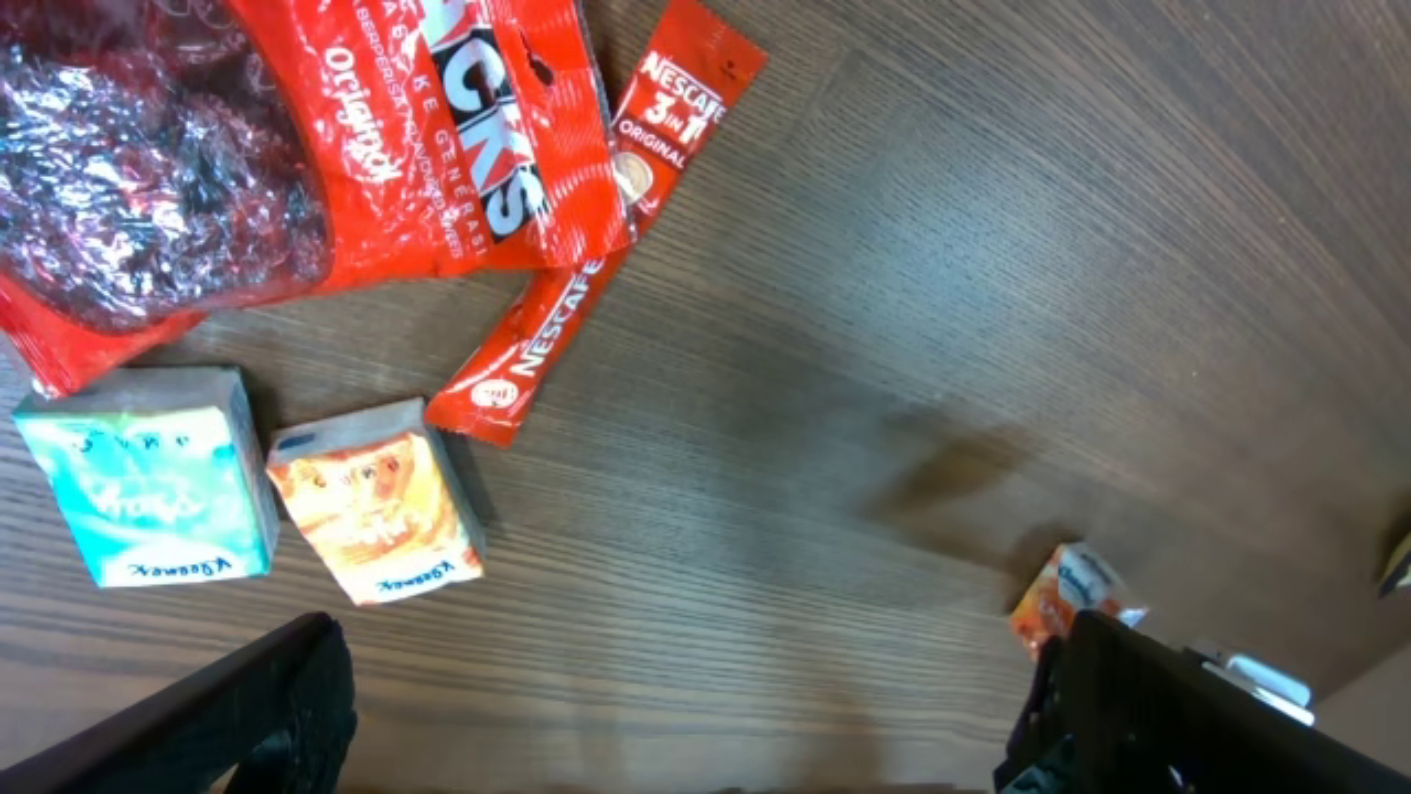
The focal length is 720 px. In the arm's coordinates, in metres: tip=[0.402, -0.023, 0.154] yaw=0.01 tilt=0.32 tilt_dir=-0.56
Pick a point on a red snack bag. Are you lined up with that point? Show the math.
Red snack bag: pixel (334, 155)
Where the gripper would land: (570, 227)
Error right in the picture ≈ -0.054 m
Error up in the picture ≈ 0.032 m
Picture right, in the arm's axes = (cos(yaw), sin(yaw)) = (cos(0.01), sin(0.01)) = (1.000, 0.010)
Picture up, in the arm's axes = (-sin(yaw), cos(yaw)) = (-0.010, 1.000)
Move = error right * picture right + error up * picture up = -0.054 * (1.000, 0.010) + 0.032 * (-0.010, 1.000) = (-0.054, 0.031) m
Goal = tip + move = (0.402, -0.023) + (-0.054, 0.031) = (0.348, 0.008) m
Length of the move = sqrt((-0.054)^2 + 0.031^2) = 0.062 m
Lined up (within 0.02 m)? 0.062 >= 0.02, so no
